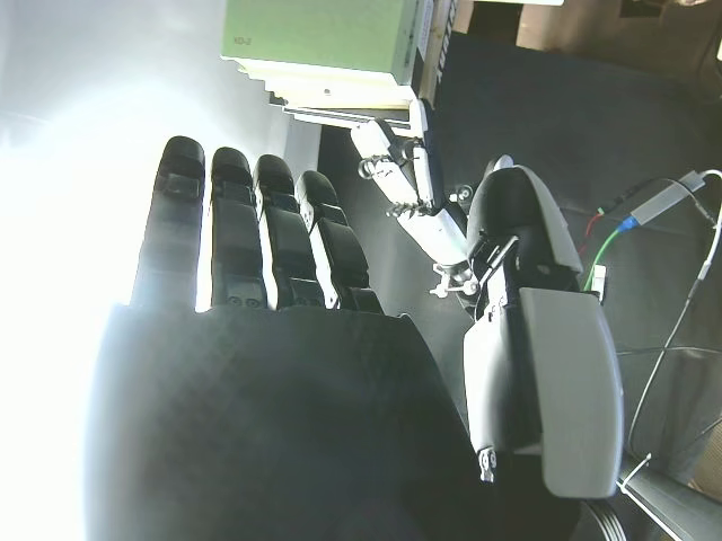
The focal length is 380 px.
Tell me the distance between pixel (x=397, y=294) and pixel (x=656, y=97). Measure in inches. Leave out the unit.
28.3
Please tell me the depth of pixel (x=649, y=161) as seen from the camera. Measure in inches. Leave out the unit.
32.0
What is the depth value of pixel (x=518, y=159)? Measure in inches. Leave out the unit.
32.8
